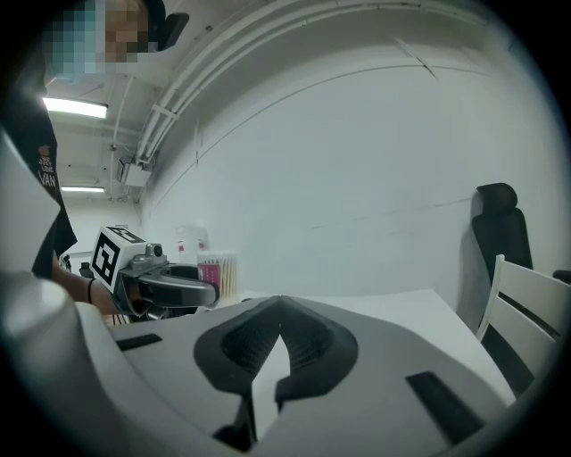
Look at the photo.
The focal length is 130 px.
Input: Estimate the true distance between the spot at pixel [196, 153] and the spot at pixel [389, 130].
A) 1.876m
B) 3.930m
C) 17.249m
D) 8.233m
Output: A
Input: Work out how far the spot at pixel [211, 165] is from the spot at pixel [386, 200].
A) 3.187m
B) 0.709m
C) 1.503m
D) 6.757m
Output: C
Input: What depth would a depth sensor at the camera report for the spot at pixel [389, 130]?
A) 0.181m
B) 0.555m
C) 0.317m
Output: B
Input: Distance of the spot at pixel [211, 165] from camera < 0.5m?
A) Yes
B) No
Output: B
